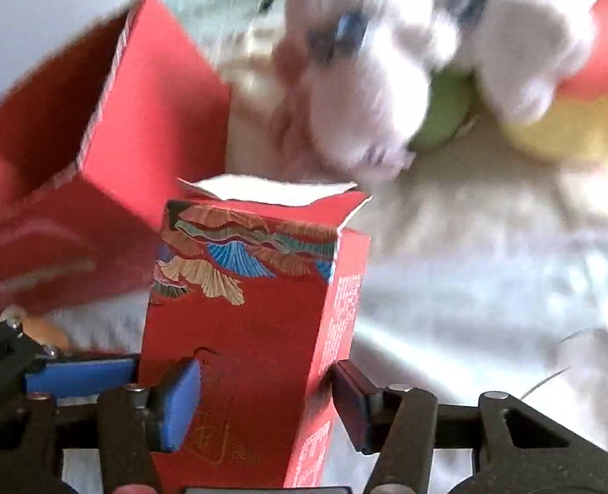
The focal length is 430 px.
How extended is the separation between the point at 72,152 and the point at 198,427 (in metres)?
0.43

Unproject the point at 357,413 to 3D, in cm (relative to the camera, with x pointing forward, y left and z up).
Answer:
(10.1, -1.3, -4.0)

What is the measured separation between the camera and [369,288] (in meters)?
0.22

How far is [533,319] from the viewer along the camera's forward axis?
0.586 feet

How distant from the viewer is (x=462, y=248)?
0.21 metres

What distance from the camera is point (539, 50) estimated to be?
0.17m

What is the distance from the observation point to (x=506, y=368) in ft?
0.57

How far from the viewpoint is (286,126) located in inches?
11.48

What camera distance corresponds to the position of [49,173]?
454 mm

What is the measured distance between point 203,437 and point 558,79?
0.719 feet

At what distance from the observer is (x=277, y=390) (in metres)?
0.12

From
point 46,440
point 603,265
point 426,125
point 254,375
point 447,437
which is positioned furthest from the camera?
point 426,125

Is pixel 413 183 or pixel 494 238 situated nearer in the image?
pixel 494 238

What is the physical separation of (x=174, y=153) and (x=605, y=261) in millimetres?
254

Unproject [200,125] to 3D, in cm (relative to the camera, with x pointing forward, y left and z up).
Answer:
(29.8, 7.2, 8.6)

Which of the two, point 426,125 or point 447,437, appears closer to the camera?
point 447,437

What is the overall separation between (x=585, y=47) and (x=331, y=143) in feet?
0.48

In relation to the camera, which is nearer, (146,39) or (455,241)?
(455,241)

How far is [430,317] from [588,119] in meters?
0.14

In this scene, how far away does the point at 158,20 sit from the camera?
268 millimetres

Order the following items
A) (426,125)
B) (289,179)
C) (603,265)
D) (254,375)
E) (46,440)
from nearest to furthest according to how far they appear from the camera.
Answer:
(46,440) < (254,375) < (603,265) < (426,125) < (289,179)

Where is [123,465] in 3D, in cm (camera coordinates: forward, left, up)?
(6.0, 2.8, -3.5)
